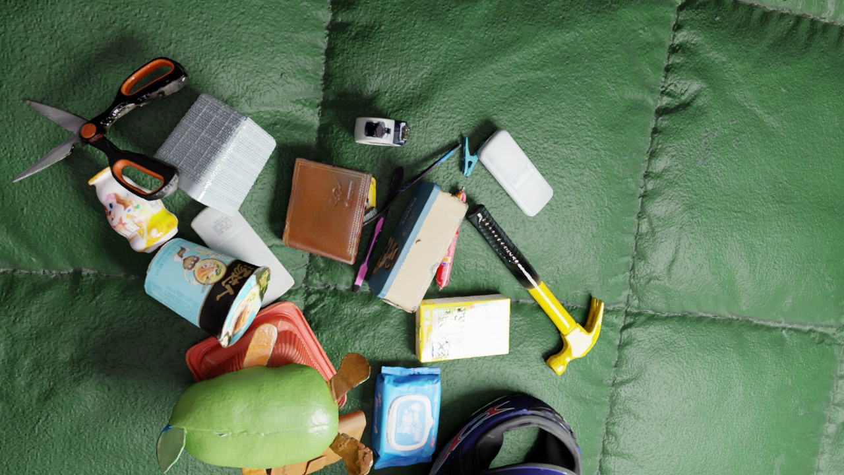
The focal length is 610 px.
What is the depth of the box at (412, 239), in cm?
82.4
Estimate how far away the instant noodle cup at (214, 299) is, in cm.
74.1
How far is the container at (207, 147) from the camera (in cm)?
72.4
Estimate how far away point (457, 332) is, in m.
0.877
